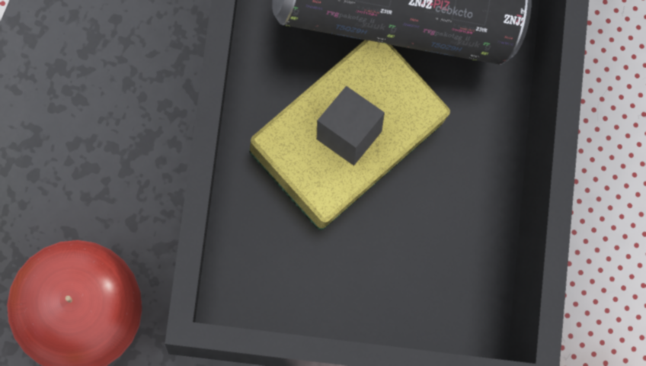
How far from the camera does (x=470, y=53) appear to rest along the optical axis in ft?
2.56

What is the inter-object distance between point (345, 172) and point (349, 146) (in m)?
0.03

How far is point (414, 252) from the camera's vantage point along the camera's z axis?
805 millimetres

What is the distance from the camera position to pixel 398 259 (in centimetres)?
80.4

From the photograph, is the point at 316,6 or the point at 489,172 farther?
the point at 489,172

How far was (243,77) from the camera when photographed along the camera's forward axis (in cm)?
81.6

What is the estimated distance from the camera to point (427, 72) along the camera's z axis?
826mm

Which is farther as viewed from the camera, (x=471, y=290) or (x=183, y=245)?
(x=471, y=290)

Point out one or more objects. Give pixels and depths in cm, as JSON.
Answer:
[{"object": "block", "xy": [350, 125], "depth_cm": 75.3}]

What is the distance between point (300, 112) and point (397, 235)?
0.09 metres

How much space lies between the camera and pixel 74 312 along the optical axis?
0.72 meters

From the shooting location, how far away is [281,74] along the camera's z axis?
2.684 feet

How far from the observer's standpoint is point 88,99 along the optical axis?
2.655 feet

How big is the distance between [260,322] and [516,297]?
14.3cm

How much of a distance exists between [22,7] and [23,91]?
4.9cm

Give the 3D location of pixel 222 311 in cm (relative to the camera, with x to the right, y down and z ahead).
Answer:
(-5.6, 7.1, 79.0)

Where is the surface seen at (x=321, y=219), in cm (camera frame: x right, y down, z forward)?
(-0.1, 2.0, 77.4)
